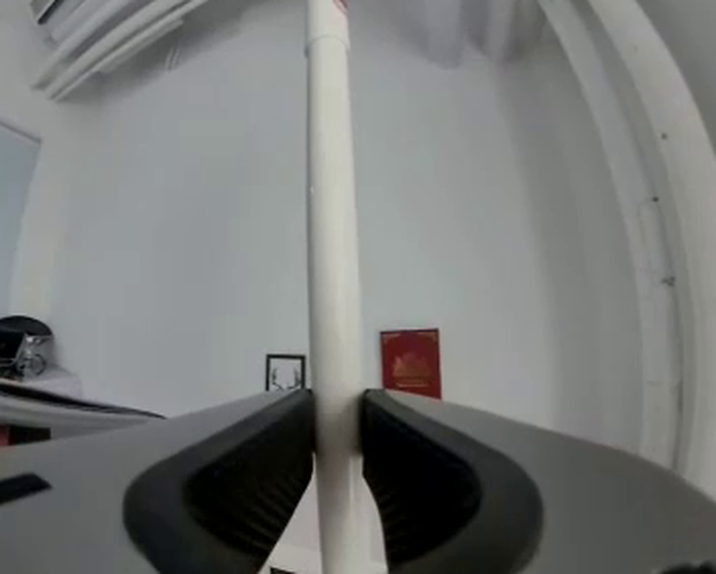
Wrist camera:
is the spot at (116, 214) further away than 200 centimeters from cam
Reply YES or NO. NO
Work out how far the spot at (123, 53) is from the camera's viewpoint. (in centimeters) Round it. 137 centimeters
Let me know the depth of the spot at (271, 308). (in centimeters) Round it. 107 centimeters
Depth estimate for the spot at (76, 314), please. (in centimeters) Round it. 147 centimeters
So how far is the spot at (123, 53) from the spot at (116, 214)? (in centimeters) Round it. 118 centimeters
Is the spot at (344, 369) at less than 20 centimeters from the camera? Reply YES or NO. YES
